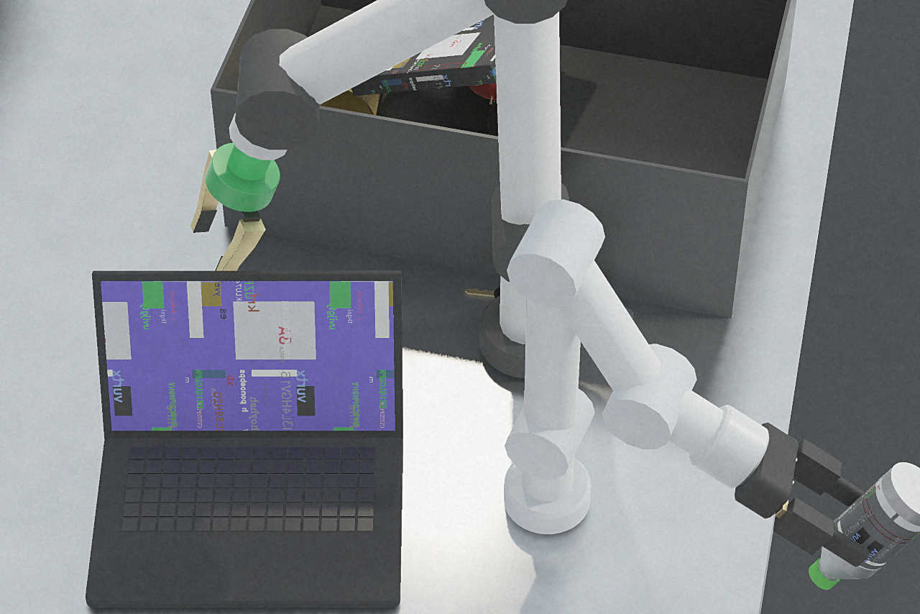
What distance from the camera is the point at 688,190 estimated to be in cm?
266.2

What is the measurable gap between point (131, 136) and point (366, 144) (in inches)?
15.44

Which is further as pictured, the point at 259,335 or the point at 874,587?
the point at 874,587

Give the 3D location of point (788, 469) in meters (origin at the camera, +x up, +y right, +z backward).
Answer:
(-0.158, 0.321, -2.408)

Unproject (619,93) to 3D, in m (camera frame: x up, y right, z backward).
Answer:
(0.263, 0.197, -3.035)

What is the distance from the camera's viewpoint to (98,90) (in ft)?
9.98

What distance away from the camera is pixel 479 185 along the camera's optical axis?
8.972ft

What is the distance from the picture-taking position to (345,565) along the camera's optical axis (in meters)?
2.56

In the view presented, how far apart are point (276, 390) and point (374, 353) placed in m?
0.11

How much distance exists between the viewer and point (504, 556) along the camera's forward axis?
8.461 ft

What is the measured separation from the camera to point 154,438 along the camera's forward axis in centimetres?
266.7

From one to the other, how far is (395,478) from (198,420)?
0.22 meters

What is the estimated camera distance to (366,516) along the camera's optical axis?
2.60 metres

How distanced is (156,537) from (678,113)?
868 millimetres

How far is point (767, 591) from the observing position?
3.34 metres

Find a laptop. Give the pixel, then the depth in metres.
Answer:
[249,439], 2.666 metres

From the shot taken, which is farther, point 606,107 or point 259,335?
point 606,107

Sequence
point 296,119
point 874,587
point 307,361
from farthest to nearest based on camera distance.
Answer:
point 874,587 > point 307,361 > point 296,119
